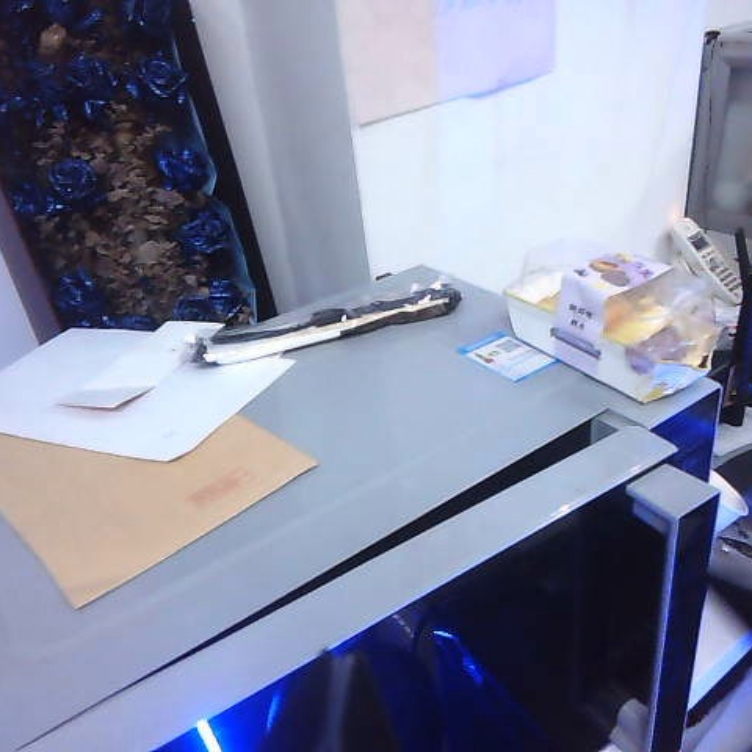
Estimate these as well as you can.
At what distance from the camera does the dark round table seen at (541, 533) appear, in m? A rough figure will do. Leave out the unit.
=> not in view
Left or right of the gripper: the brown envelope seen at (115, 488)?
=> left
